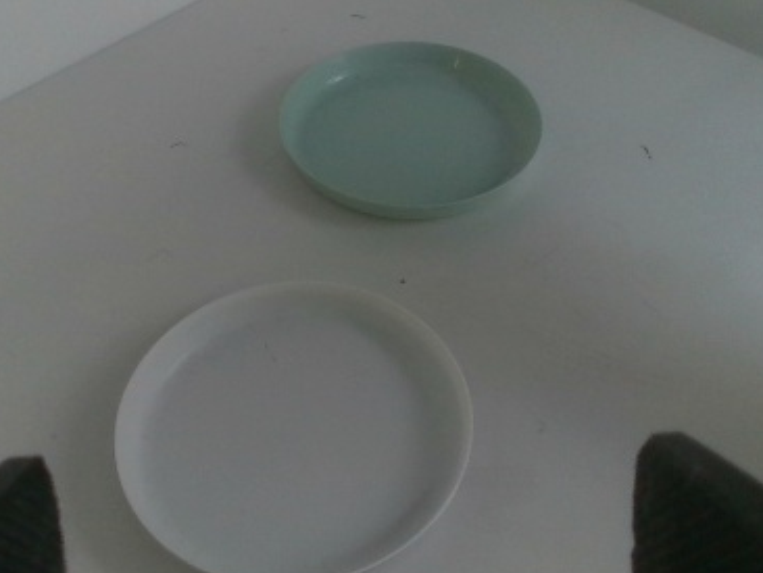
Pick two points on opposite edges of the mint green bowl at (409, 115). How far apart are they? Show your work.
True size ≈ 18.9 cm
Edge pixels: (280, 130), (540, 130)
Apparent size = 540 - 280 = 260 px
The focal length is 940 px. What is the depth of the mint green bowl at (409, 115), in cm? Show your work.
Distance = focal length × true size / apparent size = 940 × 18.9 / 260 = 68.3 cm
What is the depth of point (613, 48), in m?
0.79
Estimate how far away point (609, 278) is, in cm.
59.9
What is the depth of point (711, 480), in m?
0.10
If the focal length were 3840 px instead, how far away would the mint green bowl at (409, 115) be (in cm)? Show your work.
Distance = focal length × true size / apparent size = 3840 × 18.9 / 260 = 279.1 cm
